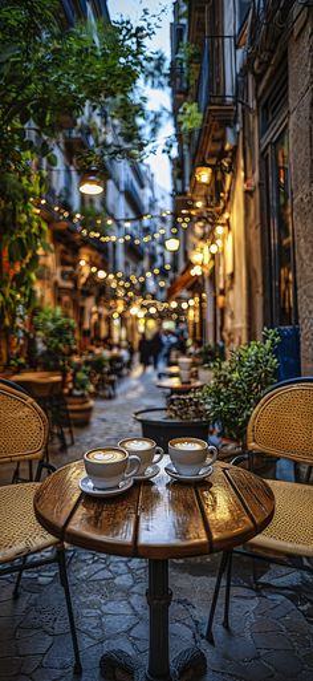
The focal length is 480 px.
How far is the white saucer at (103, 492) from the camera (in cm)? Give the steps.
Edges: (78, 484), (131, 486)
Real size ~ 20.4 cm
Size in pixels = sqrt((131 - 78)**2 + (486 - 484)**2) = 53 px
Distance = focal length * real size / size in pixels = 480 * 20.4 / 53 = 184.8 cm
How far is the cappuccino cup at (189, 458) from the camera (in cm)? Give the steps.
Edges: (168, 454), (216, 454)
Real size ~ 19.7 cm
Size in pixels = 216 - 168 = 48 px
Distance = focal length * real size / size in pixels = 480 * 19.7 / 48 = 197.0 cm
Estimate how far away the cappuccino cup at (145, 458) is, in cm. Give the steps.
Edges: (121, 440), (144, 474)
Real size ~ 17.7 cm
Size in pixels = sqrt((144 - 121)**2 + (474 - 440)**2) = 41 px
Distance = focal length * real size / size in pixels = 480 * 17.7 / 41 = 207.2 cm
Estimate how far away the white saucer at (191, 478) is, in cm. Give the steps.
Edges: (164, 470), (212, 473)
Real size ~ 19.7 cm
Size in pixels = sqrt((212 - 164)**2 + (473 - 470)**2) = 48 px
Distance = focal length * real size / size in pixels = 480 * 19.7 / 48 = 197.0 cm
